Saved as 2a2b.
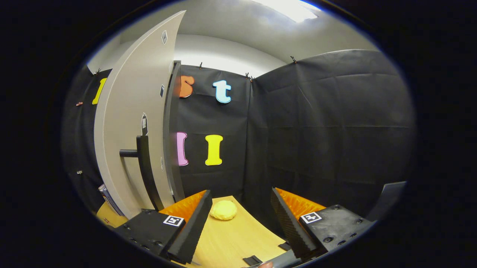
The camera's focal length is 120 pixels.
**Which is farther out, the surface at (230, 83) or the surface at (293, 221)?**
surface at (230, 83)

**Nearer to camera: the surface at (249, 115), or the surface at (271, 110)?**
surface at (271, 110)

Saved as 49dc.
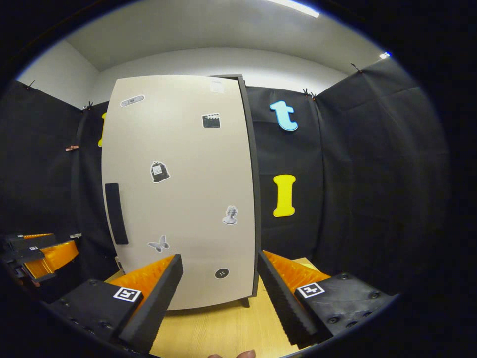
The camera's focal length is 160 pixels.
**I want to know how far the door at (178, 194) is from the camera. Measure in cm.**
26.9

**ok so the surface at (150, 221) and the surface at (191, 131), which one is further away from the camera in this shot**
surface at (191, 131)

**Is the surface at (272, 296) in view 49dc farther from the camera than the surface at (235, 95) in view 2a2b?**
no

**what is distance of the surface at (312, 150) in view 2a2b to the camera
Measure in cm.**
53.4

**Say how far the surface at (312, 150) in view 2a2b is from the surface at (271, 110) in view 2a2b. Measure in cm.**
43.1

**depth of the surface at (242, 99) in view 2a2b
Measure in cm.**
104.2

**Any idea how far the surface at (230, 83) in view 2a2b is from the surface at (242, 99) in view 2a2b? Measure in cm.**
20.4

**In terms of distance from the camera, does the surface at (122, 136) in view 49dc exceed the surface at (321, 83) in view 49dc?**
no

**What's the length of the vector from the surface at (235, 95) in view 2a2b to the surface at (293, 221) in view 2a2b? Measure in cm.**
106.9

